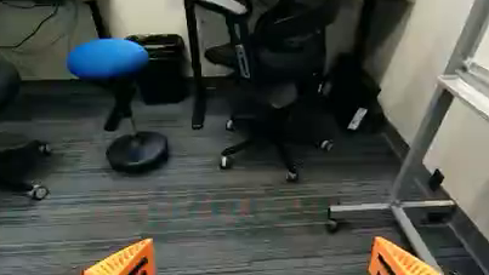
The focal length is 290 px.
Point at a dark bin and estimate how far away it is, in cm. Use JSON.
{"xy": [163, 84], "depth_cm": 199.8}
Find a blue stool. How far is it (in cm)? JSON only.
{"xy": [108, 64], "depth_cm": 112.8}
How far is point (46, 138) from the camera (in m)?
1.721
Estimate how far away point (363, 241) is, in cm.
120.4
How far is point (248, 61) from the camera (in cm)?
114.9
